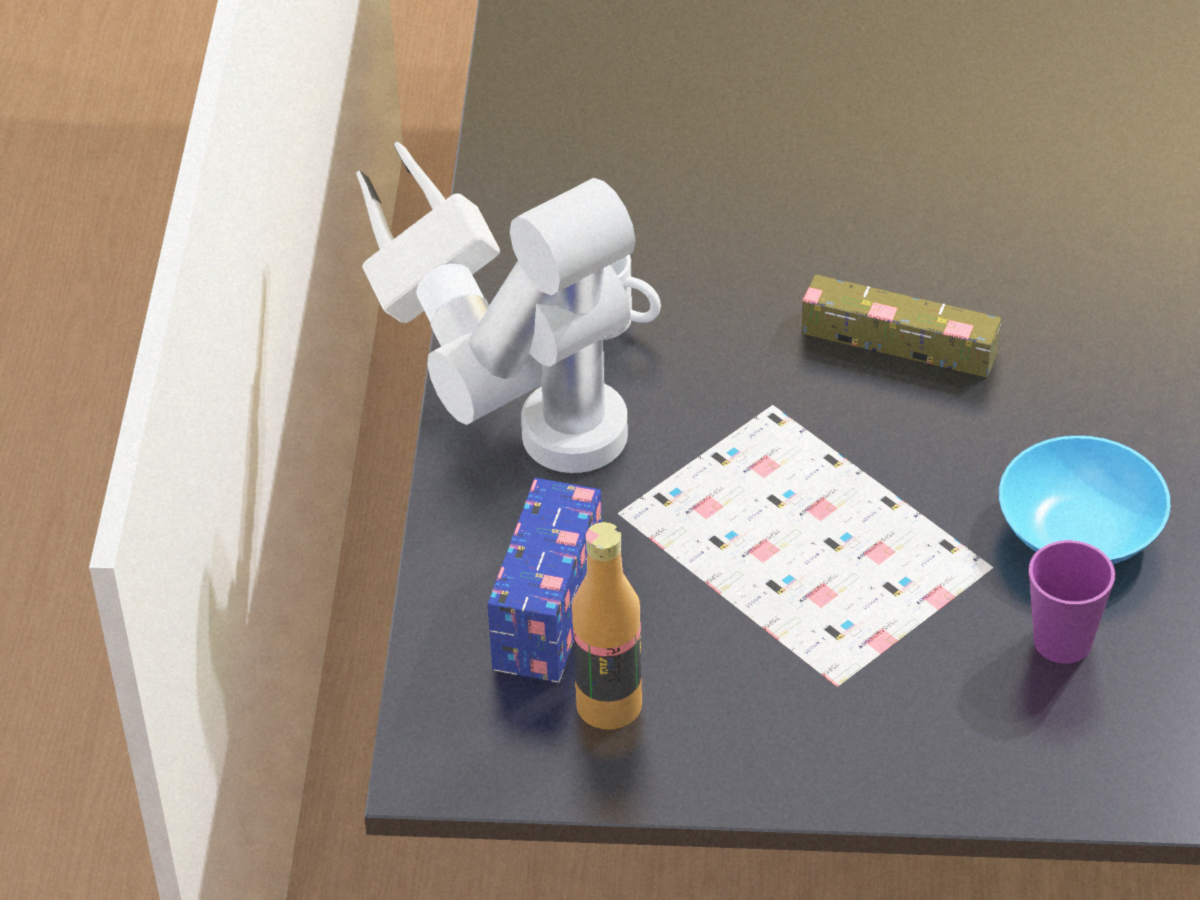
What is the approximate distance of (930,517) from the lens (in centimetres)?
307.1

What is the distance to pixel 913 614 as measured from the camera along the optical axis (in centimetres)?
298.7

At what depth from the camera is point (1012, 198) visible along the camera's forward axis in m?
3.380

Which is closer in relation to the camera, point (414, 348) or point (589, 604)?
point (589, 604)

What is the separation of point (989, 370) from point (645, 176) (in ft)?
1.504

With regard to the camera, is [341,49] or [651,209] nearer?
[651,209]

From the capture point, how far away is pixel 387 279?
3.165m

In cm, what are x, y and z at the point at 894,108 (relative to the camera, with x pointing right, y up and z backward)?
(32.2, 37.3, -348.4)

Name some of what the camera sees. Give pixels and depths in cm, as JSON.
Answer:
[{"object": "bottle", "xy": [606, 636], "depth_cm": 280.7}, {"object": "box", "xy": [901, 325], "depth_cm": 318.8}]

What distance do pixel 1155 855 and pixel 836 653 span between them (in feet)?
1.149

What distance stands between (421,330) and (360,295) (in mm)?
169

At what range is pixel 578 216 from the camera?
114.70 inches

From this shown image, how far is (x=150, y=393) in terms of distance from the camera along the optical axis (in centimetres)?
273.6

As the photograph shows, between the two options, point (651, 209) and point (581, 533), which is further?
point (651, 209)

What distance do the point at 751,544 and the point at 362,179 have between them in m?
0.564

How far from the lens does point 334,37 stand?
3.743m

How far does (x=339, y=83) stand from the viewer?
3794mm

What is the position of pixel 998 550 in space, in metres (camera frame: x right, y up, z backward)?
(0.380, -0.096, -3.040)
